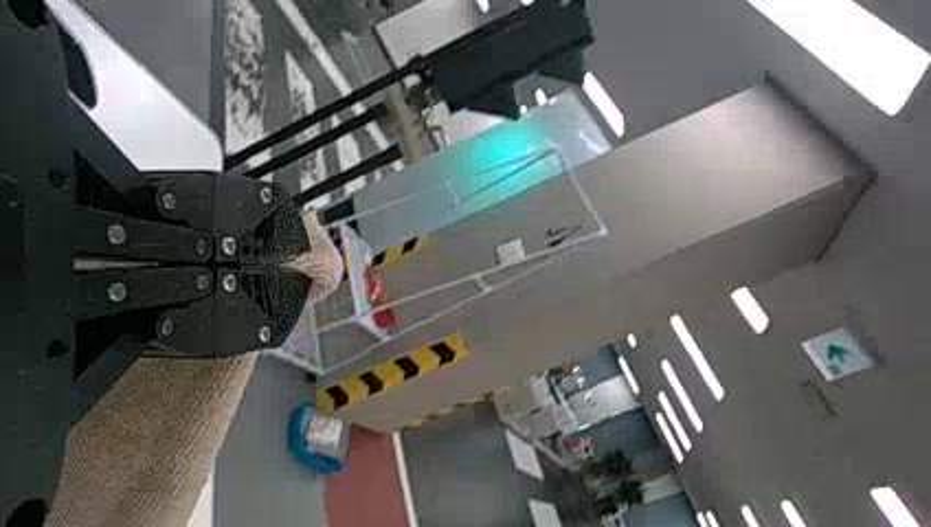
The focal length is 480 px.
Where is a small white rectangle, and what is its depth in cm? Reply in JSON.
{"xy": [835, 352], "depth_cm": 252.6}
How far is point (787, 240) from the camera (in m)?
2.31
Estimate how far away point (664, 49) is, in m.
3.39
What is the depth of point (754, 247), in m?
2.27
